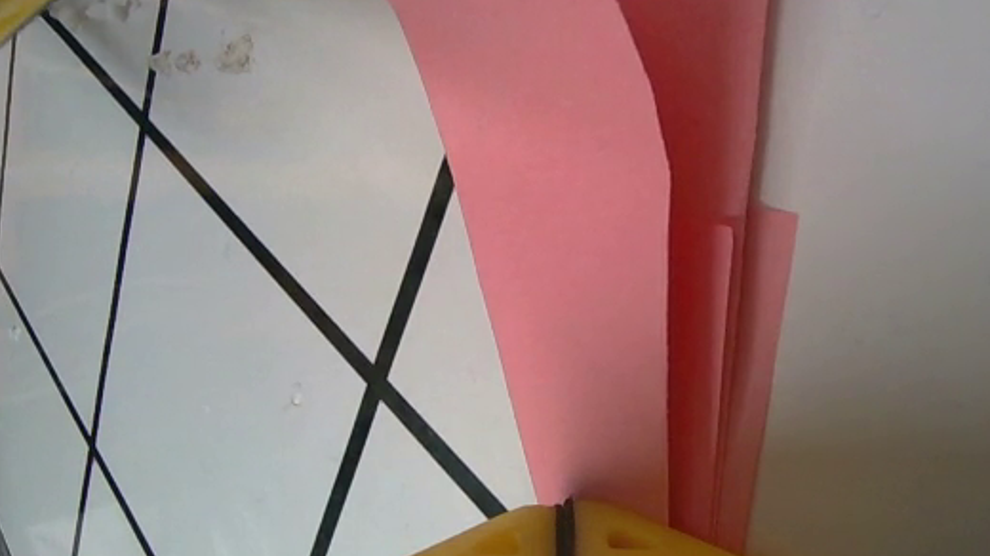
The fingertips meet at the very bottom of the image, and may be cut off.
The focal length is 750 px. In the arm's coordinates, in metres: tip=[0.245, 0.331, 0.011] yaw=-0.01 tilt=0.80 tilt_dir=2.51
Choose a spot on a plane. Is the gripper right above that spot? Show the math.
Plane: pixel (572, 185)
Going straight down, the gripper lands at: (587, 536)
Offset right in the image ≈ 0.002 m
Offset up in the image ≈ 0.044 m
Image right, in the arm's axes = (cos(yaw), sin(yaw)) = (cos(-0.01), sin(-0.01)) = (1.000, -0.010)
Image up, in the arm's axes = (-sin(yaw), cos(yaw)) = (0.010, 1.000)
Move = offset right · image right + offset up · image up = 0.002 · (1.000, -0.010) + 0.044 · (0.010, 1.000) = (0.002, 0.044) m
New position = tip + move = (0.245, 0.331) + (0.002, 0.044) = (0.247, 0.375) m
Length of the move = √(0.002² + 0.044²) = 0.044 m
Lined up (within 0.02 m)? 0.044 ≥ 0.02, so no
